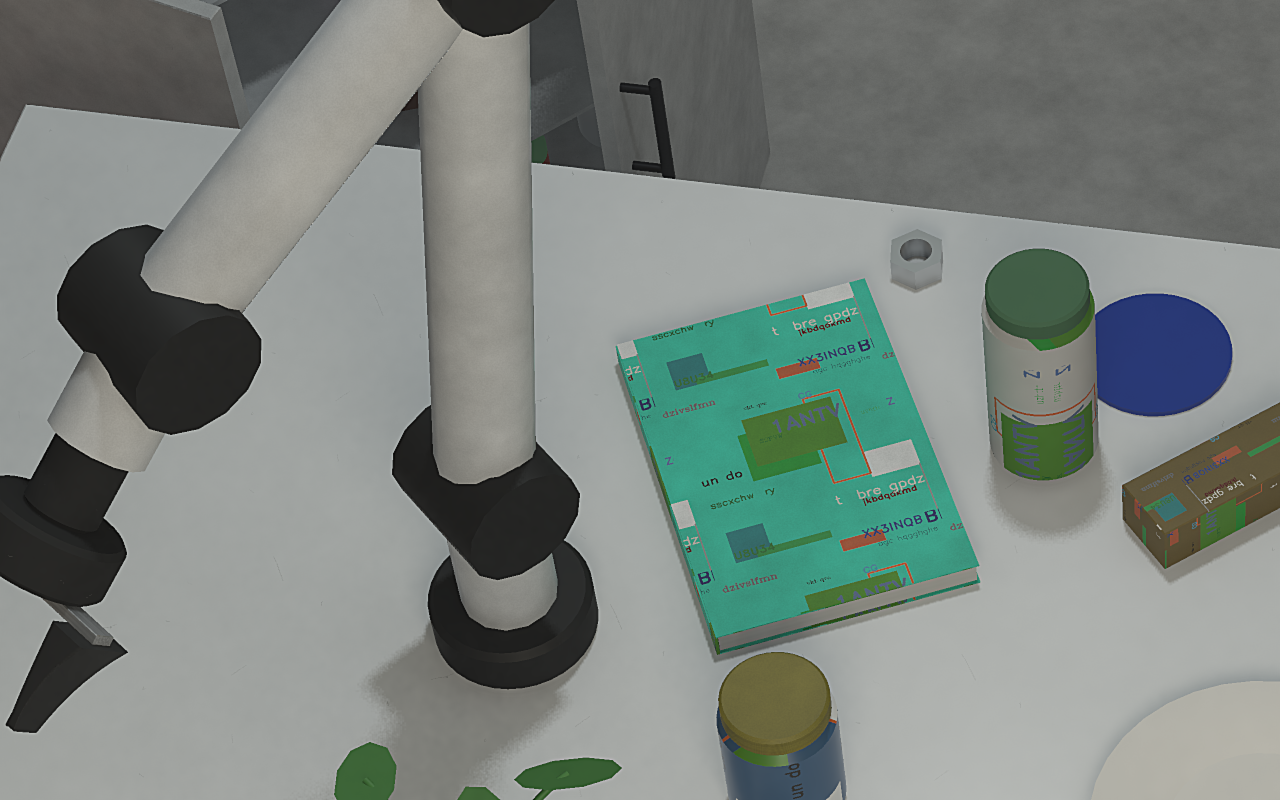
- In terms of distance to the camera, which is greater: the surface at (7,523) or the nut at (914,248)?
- the nut at (914,248)
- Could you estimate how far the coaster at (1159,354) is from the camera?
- 2.46 metres
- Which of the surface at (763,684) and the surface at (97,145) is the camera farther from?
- the surface at (97,145)
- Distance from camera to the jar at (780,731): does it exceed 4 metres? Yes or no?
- no
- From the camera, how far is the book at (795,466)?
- 2.41 metres
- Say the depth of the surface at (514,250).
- 2.11 metres
